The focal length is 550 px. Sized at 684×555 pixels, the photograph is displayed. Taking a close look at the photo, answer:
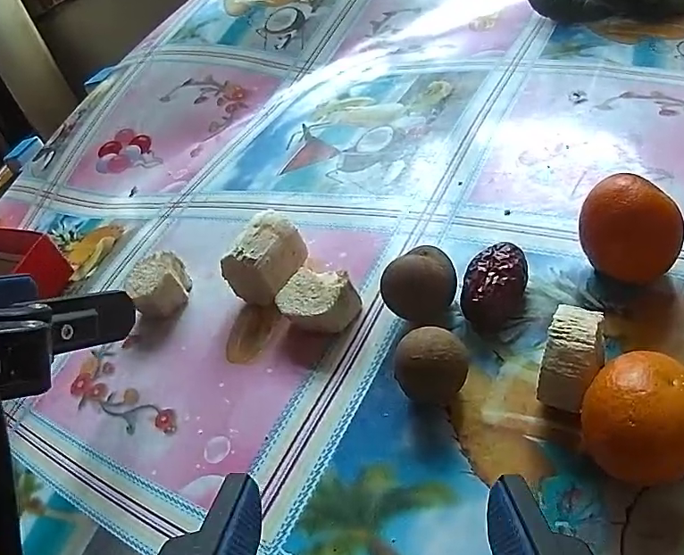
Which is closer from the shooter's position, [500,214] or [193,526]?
[193,526]

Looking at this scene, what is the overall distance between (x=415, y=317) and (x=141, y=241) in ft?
0.58

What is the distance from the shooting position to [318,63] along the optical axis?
0.38 meters

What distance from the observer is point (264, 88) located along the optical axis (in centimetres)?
37.3

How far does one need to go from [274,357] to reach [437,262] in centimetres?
6.6

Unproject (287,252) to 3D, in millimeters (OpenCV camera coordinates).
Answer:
(-20, -10, 204)

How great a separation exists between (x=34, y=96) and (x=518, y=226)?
2.00 metres

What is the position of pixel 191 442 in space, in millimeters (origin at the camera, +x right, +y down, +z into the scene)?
(-51, 55, 176)

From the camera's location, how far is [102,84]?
432 mm

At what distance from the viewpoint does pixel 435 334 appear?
150 mm

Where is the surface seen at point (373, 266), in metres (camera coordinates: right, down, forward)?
(0.012, -0.004, 0.208)

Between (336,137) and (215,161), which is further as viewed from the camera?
(215,161)

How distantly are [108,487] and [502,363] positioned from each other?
0.14 meters

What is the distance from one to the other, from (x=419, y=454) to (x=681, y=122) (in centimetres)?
19.8

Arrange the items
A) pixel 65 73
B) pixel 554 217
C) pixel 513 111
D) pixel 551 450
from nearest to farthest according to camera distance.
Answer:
pixel 551 450 < pixel 554 217 < pixel 513 111 < pixel 65 73

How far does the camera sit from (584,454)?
13.0cm

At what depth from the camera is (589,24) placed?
325 millimetres

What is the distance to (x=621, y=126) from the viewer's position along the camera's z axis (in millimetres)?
225

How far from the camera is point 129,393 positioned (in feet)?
0.67

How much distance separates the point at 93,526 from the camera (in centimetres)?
16.2

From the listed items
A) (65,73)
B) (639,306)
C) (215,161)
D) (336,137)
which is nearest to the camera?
(639,306)

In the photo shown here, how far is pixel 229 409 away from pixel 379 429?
55mm
